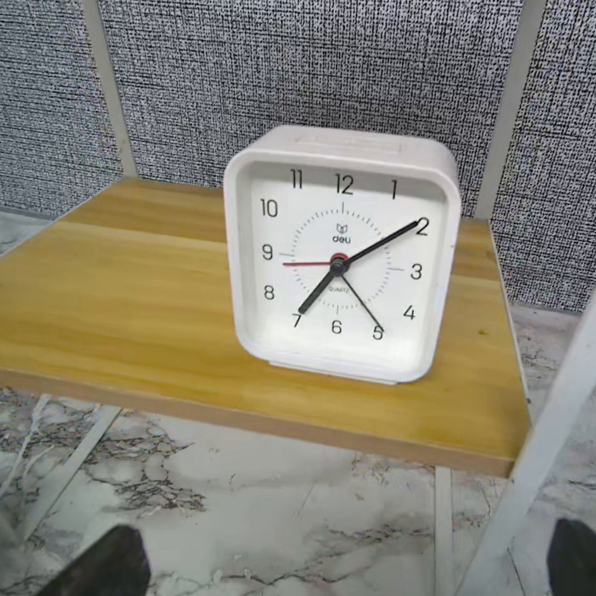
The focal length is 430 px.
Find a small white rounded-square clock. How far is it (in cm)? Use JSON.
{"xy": [343, 202], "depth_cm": 15.8}
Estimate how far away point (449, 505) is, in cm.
32.4
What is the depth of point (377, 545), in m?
0.299
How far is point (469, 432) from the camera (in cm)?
17.1
